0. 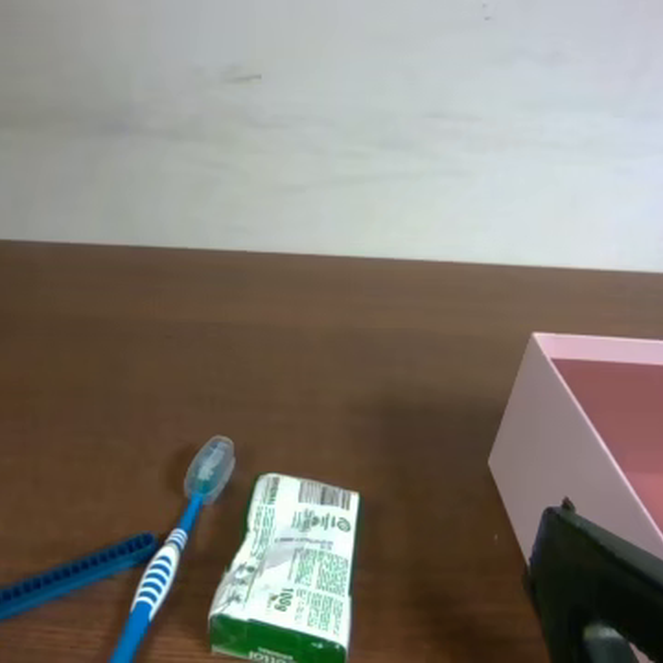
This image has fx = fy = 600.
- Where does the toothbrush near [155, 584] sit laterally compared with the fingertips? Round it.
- Left 4cm.
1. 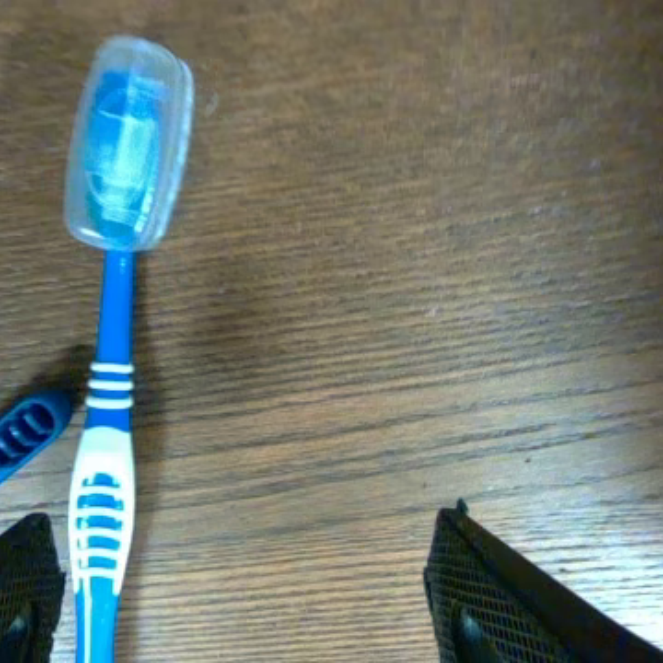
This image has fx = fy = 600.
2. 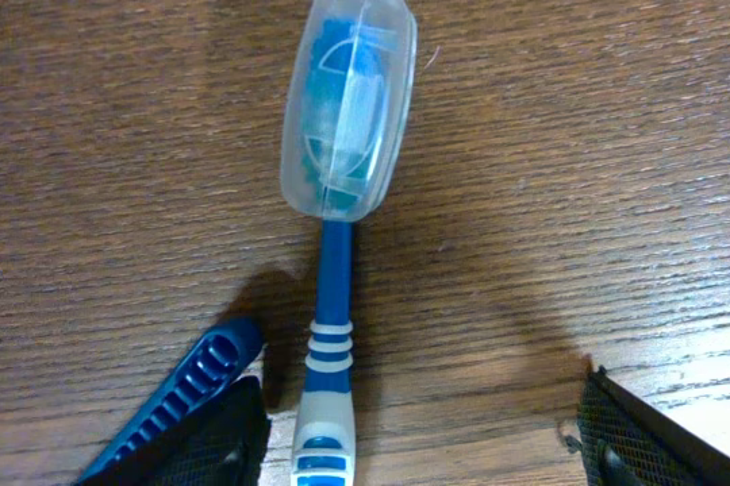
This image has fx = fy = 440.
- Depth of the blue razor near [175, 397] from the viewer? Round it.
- 10cm.
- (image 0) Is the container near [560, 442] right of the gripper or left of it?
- Right.
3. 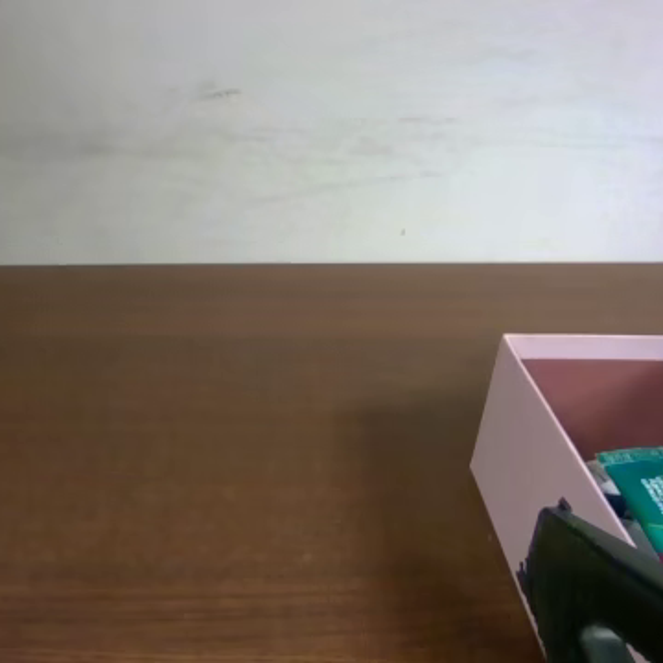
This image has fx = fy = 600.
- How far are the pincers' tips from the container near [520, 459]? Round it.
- 23cm.
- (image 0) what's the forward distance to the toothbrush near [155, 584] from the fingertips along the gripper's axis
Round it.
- 12cm.
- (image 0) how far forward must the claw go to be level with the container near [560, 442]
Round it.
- 15cm.
